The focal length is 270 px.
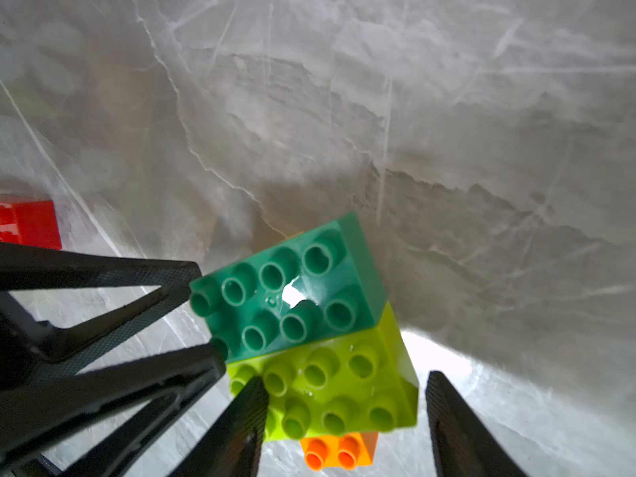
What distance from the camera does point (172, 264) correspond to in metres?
0.12

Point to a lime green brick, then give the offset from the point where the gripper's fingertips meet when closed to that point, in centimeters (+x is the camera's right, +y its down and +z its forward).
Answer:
(333, 384), offset (-0.4, -0.6, -0.9)

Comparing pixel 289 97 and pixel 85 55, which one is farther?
pixel 85 55

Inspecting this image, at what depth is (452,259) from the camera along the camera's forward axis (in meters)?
0.10

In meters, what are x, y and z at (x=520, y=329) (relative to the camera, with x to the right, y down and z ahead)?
(0.078, 0.032, 0.096)

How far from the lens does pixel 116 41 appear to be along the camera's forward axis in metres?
0.14

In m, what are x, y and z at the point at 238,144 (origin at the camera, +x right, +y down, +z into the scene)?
(-0.037, -0.041, 0.129)

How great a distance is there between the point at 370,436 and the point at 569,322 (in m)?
0.09

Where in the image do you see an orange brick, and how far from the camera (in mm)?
(341,450), 101 mm

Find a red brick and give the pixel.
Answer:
(11, 223)

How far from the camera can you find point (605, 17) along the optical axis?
71mm

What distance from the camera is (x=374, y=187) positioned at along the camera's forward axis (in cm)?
10.7

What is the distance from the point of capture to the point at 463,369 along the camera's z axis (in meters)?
0.11

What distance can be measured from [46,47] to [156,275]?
0.15 m

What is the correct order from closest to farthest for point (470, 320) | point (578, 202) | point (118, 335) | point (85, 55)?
point (578, 202) < point (470, 320) < point (118, 335) < point (85, 55)

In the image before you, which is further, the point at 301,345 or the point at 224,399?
the point at 224,399

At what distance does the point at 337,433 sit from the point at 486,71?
0.398ft

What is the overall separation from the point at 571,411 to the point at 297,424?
0.10 m

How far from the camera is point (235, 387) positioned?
0.10 metres

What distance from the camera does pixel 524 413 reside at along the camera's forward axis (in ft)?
0.33
